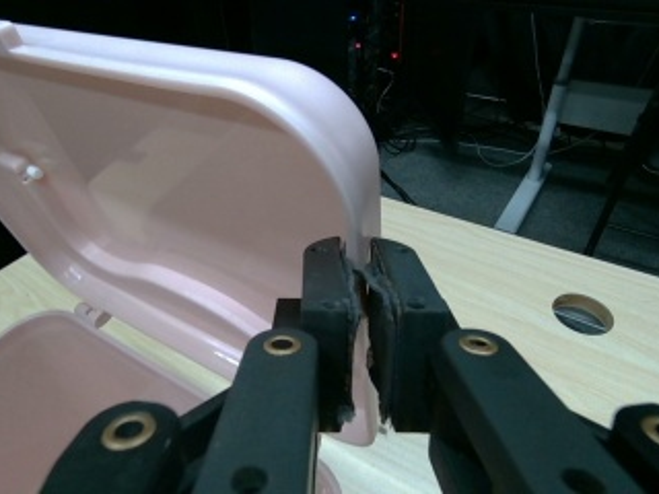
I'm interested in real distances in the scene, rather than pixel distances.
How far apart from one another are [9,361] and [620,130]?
1.680m

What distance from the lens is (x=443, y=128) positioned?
5.608ft

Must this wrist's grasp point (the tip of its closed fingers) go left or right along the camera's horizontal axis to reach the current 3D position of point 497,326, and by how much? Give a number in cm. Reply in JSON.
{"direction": "right", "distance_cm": 14.3}

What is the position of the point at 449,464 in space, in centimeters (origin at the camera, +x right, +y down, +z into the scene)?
(1.8, 3.3, 6.9)

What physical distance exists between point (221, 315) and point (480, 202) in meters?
1.571

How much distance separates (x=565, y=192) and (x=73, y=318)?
1756 millimetres

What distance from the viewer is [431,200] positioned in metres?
1.674

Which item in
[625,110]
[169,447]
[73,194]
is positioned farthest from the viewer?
[625,110]

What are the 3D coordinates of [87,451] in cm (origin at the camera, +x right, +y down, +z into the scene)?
(-2.8, 2.4, 5.0)

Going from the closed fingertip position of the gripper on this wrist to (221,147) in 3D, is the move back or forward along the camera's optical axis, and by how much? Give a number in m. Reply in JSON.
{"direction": "forward", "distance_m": 0.021}

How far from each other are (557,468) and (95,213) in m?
0.216

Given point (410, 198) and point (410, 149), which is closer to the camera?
point (410, 198)

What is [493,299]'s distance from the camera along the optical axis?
42.4cm

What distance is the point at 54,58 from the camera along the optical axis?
111 mm

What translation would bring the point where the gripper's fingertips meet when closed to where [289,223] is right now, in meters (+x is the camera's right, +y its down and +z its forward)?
(-0.018, -0.014, 0.032)

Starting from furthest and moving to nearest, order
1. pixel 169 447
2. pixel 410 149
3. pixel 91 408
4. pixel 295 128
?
pixel 410 149, pixel 91 408, pixel 295 128, pixel 169 447

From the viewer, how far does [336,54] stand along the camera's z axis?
1472 mm

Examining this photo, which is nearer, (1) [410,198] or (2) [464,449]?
(2) [464,449]

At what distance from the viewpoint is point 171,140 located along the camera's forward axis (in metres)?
0.150

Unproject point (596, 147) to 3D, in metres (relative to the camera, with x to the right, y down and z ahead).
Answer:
(1.109, -0.417, 1.886)

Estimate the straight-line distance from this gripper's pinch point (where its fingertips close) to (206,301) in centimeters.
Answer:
11.0

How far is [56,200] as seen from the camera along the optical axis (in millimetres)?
213

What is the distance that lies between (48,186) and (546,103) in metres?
1.864

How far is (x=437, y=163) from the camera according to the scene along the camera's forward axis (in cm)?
186.6

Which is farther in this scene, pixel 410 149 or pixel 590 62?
pixel 410 149

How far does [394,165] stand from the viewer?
187.2cm

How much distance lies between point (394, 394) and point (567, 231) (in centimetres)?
161.9
